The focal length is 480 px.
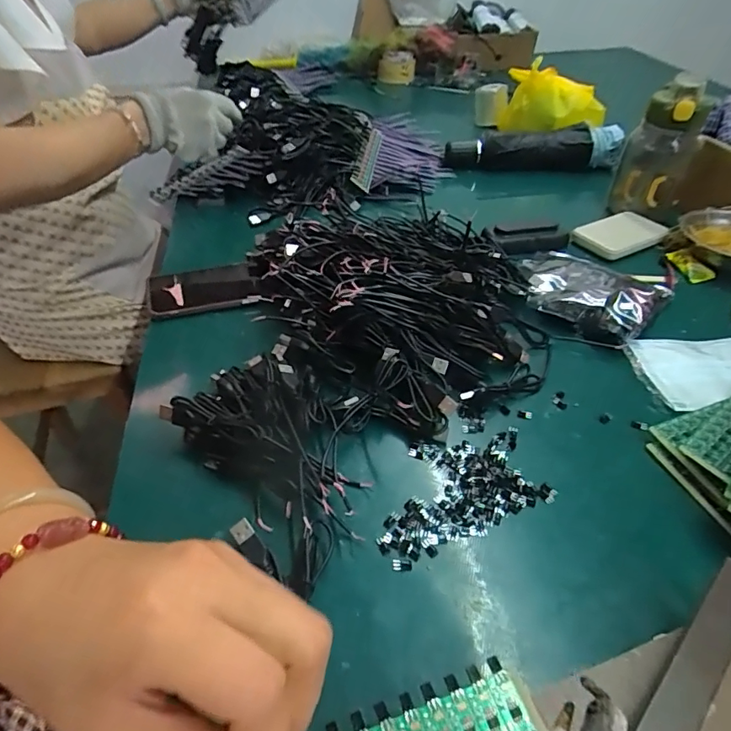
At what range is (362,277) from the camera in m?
0.436

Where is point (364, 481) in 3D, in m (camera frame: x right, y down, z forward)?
(-0.001, 0.086, 0.361)

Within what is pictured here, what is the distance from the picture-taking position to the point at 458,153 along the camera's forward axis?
30.78 inches

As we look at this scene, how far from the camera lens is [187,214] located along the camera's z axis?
699 millimetres

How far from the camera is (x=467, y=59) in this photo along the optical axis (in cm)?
112.1

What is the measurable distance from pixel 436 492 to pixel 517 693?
0.137 meters

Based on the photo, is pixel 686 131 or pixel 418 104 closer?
pixel 686 131

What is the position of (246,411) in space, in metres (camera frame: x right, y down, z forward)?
(-0.092, 0.035, 0.374)

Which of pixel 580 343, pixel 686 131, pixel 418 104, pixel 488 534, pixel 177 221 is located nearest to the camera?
pixel 488 534

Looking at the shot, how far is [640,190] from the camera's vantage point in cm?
62.9

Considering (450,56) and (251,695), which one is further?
(450,56)

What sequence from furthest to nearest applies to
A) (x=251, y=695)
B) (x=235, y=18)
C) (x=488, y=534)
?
(x=235, y=18)
(x=488, y=534)
(x=251, y=695)

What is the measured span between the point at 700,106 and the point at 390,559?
592mm

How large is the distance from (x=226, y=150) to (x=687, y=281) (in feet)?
2.157

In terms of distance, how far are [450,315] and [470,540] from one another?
193 mm

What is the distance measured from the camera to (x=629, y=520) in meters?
0.346

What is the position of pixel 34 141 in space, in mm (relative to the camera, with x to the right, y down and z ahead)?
(-360, -245, 527)

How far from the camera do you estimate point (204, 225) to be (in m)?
0.694

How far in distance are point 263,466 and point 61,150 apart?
0.459m

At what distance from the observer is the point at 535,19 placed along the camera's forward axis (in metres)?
1.274

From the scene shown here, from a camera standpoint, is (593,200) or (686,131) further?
(593,200)

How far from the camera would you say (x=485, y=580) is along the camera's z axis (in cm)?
30.6

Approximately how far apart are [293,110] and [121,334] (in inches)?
16.70
